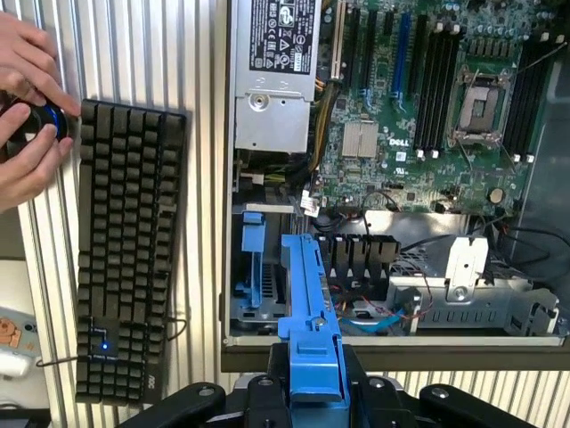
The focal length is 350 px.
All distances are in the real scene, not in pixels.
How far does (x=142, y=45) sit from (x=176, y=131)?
11.5 centimetres

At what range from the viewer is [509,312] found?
0.447 metres

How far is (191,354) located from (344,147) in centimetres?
39.6

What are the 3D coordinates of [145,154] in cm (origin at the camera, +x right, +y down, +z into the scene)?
(-17.2, -7.8, 43.2)

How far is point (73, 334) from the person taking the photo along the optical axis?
53.5 centimetres

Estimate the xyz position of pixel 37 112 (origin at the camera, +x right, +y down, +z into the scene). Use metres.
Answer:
(-0.290, -0.124, 0.408)

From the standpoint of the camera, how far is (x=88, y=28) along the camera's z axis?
1.391 ft

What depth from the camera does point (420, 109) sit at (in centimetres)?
45.5

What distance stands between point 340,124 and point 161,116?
0.740 feet

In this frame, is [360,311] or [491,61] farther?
[491,61]

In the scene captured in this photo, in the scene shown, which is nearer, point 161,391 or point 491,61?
point 491,61

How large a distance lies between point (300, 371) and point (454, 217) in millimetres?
483

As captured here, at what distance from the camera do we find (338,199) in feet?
1.584

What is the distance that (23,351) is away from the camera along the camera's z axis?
0.656 m

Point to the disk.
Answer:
[311, 304]

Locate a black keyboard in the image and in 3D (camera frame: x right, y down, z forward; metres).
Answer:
(126, 251), at (-0.214, 0.044, 0.471)

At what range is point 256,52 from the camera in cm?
28.5

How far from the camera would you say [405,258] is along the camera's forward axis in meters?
0.495

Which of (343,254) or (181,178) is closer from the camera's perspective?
(343,254)
